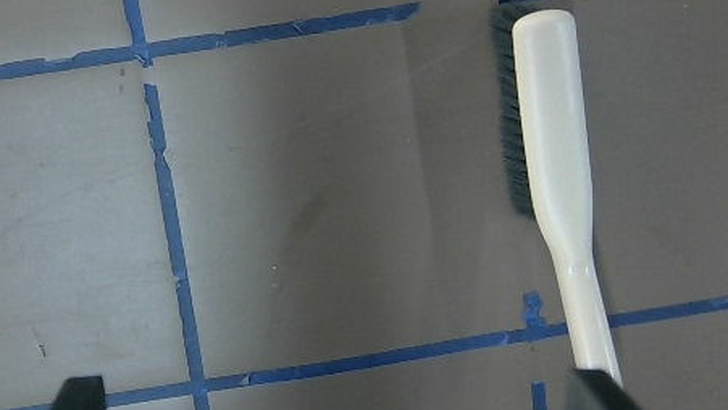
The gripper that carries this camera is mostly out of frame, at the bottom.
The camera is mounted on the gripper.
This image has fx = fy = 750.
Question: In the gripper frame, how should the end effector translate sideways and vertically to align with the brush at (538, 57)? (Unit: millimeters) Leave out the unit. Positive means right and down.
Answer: (+146, -64)

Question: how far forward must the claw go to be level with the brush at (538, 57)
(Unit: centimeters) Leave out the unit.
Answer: 30.4

